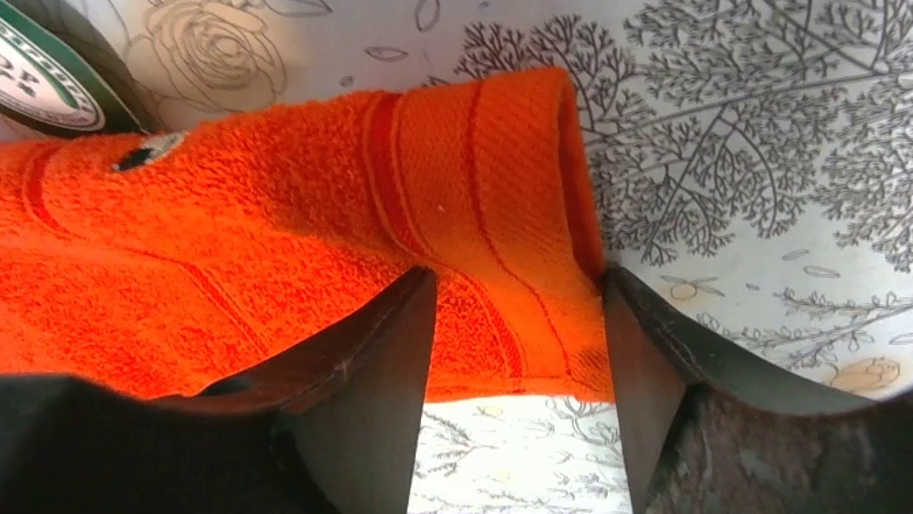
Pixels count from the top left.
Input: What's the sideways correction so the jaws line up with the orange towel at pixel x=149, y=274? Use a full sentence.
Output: To be in line with the orange towel at pixel x=149, y=274, the fingertips should slide 0.096 metres left.
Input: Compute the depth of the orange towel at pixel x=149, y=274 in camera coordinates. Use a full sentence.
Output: The orange towel at pixel x=149, y=274 has a depth from the camera of 0.153 metres.
